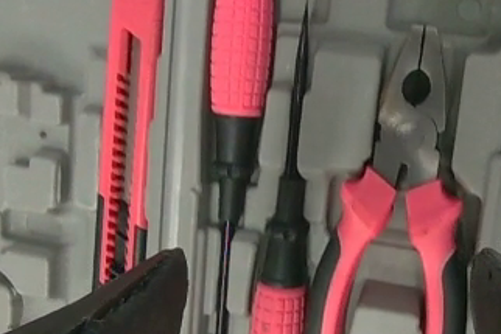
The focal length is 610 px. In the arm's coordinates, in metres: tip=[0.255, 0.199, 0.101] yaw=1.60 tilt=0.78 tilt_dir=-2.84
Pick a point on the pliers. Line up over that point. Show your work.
Pliers: pixel (405, 163)
Spot straight below the gripper: (379, 215)
Offset right in the picture ~ 0.009 m
Offset up in the picture ~ 0.018 m
Picture right, in the arm's axes = (cos(yaw), sin(yaw)) = (cos(1.60), sin(1.60)) = (-0.029, 1.000)
Picture up, in the arm's axes = (-sin(yaw), cos(yaw)) = (-1.000, -0.029)
Move = offset right * picture right + offset up * picture up = 0.009 * (-0.029, 1.000) + 0.018 * (-1.000, -0.029) = (-0.018, 0.008) m
Goal = tip + move = (0.255, 0.199) + (-0.018, 0.008) = (0.237, 0.207) m
Distance to move = sqrt((-0.018)**2 + 0.008**2) = 0.01970 m
Lined up before the move (within 0.02 m)? 0.01970 < 0.02, so yes
